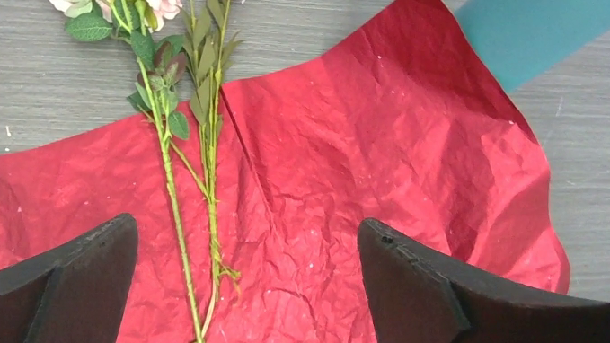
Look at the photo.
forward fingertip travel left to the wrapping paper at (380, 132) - 21.1 cm
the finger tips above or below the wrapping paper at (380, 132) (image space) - below
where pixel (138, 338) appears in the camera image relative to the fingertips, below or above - below
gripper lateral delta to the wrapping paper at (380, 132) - 13.4 cm to the right
